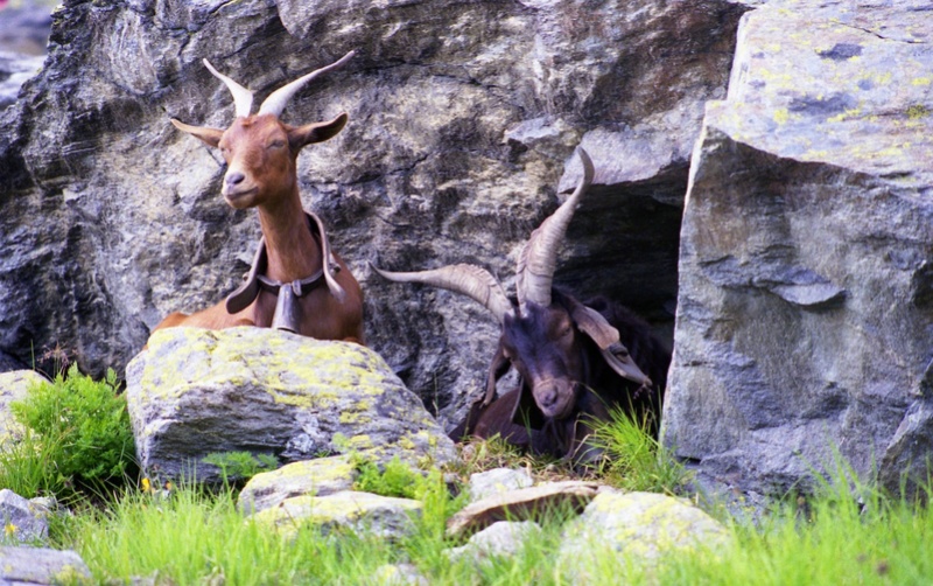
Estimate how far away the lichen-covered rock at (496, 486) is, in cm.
1024.2
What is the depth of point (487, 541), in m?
8.477
